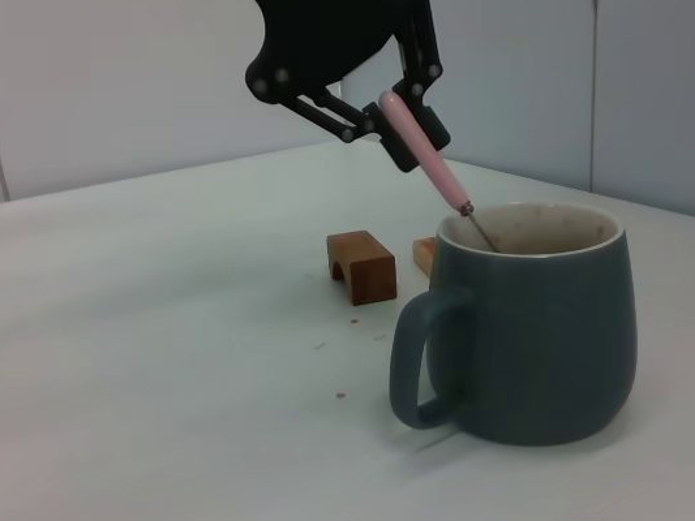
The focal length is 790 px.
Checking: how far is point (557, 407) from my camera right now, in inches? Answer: The depth is 13.0 inches.
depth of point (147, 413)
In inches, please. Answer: Approximately 15.6 inches.
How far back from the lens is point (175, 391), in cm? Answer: Estimated at 41.4 centimetres.
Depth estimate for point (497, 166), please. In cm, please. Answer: It's 80.3 centimetres away.
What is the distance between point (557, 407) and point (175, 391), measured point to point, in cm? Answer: 19.7 centimetres
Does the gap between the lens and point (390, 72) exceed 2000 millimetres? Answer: No
